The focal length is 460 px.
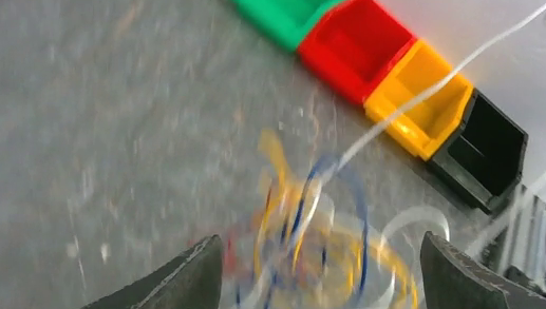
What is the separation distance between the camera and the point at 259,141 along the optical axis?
1.810ft

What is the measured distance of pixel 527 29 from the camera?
63.9 centimetres

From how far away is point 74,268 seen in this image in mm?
381

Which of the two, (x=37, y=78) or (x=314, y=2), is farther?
(x=314, y=2)

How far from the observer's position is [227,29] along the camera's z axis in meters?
0.656

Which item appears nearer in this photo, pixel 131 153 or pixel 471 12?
pixel 131 153

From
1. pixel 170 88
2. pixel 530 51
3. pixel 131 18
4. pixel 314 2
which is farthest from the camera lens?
pixel 314 2

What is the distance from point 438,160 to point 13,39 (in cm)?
52.0

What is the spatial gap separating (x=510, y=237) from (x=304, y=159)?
0.357 meters

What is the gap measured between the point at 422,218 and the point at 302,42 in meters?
0.294

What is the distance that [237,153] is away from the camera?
0.526 m

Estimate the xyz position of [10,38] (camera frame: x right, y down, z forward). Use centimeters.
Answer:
(-25.9, -11.4, 49.3)

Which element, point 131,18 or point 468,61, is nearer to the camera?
point 131,18

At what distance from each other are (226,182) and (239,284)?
0.115m

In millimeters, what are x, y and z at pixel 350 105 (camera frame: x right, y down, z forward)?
(115, -72, 673)

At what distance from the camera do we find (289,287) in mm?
448

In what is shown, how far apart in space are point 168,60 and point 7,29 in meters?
0.158

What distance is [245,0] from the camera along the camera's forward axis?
653mm

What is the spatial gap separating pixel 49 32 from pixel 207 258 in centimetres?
47.2

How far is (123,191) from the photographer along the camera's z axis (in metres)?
0.440

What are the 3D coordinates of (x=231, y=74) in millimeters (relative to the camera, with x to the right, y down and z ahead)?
(-51, -102, 604)

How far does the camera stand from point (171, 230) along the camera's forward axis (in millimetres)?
435

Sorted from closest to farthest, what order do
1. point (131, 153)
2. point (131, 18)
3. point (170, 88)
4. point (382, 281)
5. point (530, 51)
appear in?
1. point (131, 153)
2. point (382, 281)
3. point (170, 88)
4. point (131, 18)
5. point (530, 51)
